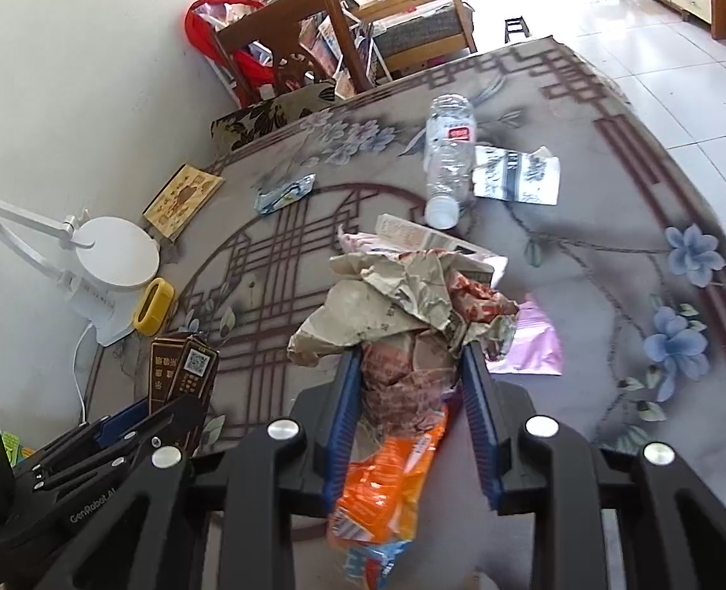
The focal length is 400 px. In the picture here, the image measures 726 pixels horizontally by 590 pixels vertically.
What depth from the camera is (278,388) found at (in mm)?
380

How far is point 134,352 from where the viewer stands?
1.754 feet

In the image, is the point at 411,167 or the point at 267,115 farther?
the point at 267,115

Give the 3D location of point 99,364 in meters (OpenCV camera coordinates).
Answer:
(-0.461, 0.131, 0.573)

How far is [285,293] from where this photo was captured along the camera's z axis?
44.6 cm

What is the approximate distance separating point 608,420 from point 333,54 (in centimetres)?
161.2

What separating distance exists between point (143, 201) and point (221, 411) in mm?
629

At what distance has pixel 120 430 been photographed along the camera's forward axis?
0.202 metres

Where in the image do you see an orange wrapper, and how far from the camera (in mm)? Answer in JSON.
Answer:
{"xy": [382, 487], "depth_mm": 226}

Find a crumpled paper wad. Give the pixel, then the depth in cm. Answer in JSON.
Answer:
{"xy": [408, 314], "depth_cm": 12.4}

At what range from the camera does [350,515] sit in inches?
8.35

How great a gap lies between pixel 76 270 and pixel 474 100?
68.0cm

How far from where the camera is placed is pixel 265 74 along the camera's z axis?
1032 mm

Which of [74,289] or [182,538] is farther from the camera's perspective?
[74,289]

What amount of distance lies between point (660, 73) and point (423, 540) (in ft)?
7.121

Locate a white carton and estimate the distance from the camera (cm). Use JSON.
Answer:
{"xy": [514, 175], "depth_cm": 33.7}

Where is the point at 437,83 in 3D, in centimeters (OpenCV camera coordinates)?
(11.3, -33.4, 55.8)

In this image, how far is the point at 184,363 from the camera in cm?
20.3

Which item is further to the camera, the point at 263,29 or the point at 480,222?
the point at 263,29

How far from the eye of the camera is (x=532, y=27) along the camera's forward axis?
2.002 metres
